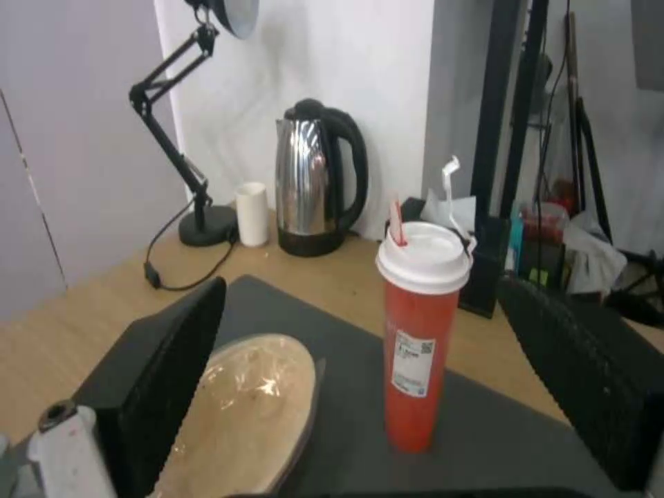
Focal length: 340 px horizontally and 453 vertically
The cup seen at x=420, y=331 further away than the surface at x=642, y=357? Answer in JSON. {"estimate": true}
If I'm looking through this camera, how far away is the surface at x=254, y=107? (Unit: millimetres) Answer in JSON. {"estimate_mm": 868}
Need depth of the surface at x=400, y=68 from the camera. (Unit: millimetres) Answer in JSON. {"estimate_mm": 623}
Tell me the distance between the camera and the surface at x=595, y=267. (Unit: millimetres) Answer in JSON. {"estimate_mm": 1576}
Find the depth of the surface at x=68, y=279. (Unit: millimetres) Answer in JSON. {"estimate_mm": 1025}
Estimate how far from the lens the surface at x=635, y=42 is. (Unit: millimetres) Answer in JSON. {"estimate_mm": 1327}
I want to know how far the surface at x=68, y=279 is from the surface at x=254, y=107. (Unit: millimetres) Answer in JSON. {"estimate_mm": 718}
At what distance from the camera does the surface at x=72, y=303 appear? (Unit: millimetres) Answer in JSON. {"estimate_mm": 605}
